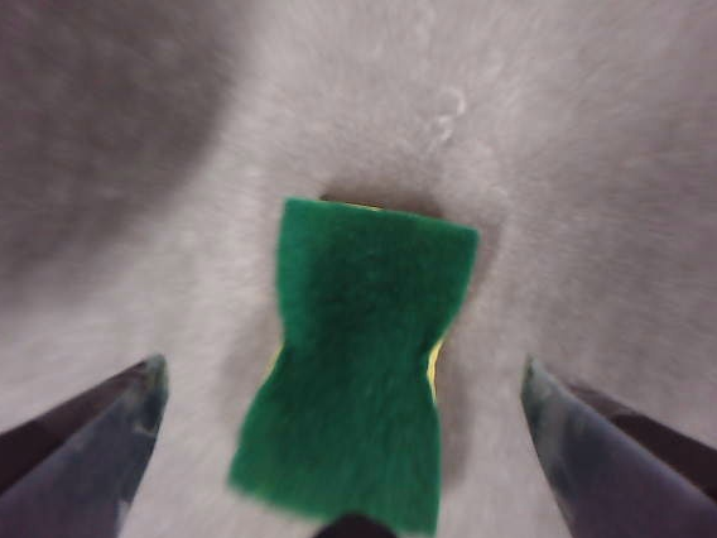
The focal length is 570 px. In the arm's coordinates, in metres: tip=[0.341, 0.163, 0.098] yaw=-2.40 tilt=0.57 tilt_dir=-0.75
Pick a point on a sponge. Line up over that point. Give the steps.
Sponge: at (340, 432)
Spot straight below the gripper: (351, 371)
Gap right in the image: about -0.003 m
Gap up in the image: about -0.020 m
Image right, in the arm's axes = (cos(yaw), sin(yaw)) = (cos(-2.40), sin(-2.40)) = (-0.737, -0.675)
Image up, in the arm's axes = (-sin(yaw), cos(yaw)) = (0.675, -0.737)
Move = gap right * image right + gap up * image up = -0.003 * (-0.737, -0.675) + (-0.020) * (0.675, -0.737) = (-0.011, 0.017) m
Goal = tip + move = (0.341, 0.163) + (-0.011, 0.017) = (0.330, 0.180) m
Distance to move = sqrt((-0.011)^2 + 0.017^2) = 0.02025 m
Lined up before the move (within 0.02 m)? 0.02025 >= 0.02, so no
